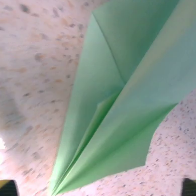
### Estimate how much forward motion is left before the fingertips draw even with the pale mint-green paper plane at (136,90).
Options: 2 cm | 7 cm | 13 cm | 3 cm
7 cm

### Report the horizontal and vertical correction that brings the gripper in line with the pale mint-green paper plane at (136,90).
Options: left: 3 cm; down: 3 cm | right: 3 cm; down: 3 cm | left: 3 cm; up: 3 cm | right: 3 cm; up: 3 cm
right: 3 cm; up: 3 cm

